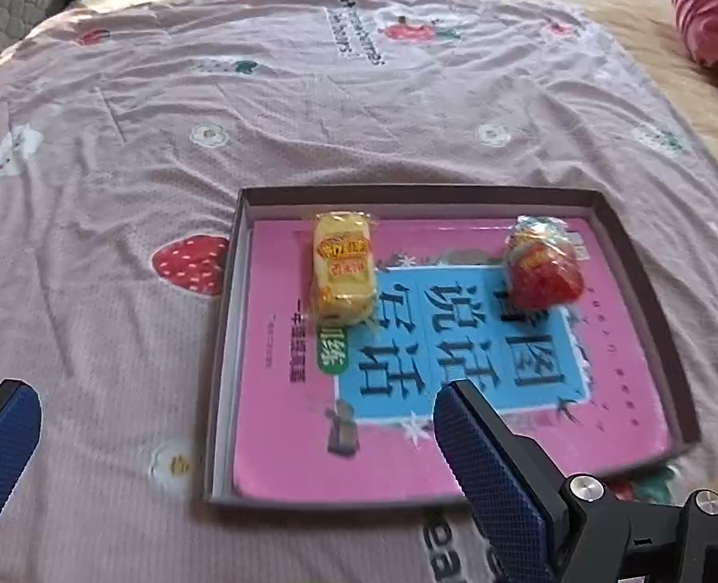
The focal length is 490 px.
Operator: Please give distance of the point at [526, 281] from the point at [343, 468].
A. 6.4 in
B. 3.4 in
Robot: A.
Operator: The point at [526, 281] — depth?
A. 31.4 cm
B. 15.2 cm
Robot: A.
